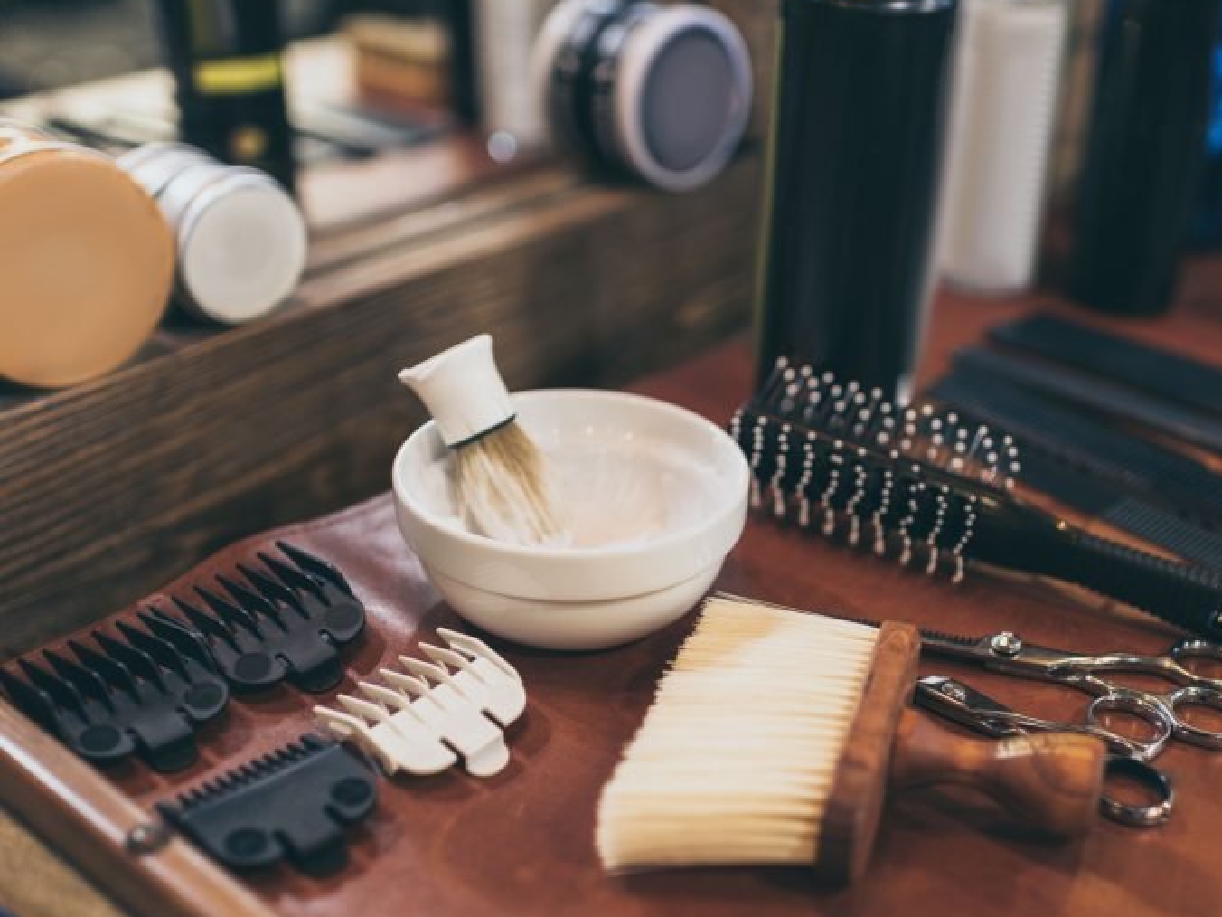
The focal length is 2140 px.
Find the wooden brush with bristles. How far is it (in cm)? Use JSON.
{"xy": [810, 749], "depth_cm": 53.6}
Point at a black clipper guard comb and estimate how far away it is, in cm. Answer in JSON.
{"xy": [279, 807], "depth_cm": 53.8}
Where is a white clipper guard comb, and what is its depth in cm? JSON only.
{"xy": [434, 709], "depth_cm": 57.3}
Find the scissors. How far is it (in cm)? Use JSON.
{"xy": [1114, 693], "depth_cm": 60.1}
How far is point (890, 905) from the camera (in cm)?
53.5
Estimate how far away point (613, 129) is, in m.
0.792
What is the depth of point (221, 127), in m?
0.738
